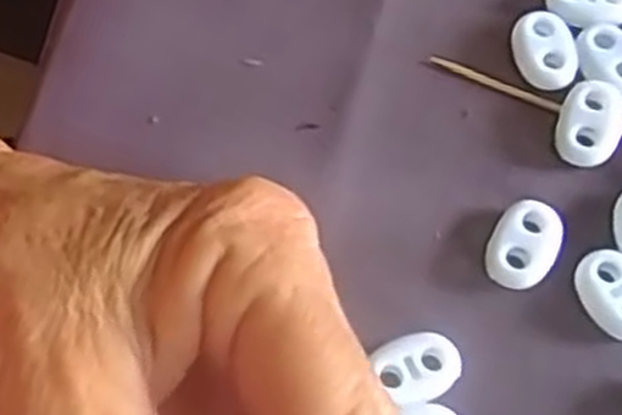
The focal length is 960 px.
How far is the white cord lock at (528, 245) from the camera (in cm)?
23.0
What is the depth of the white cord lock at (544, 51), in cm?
25.2
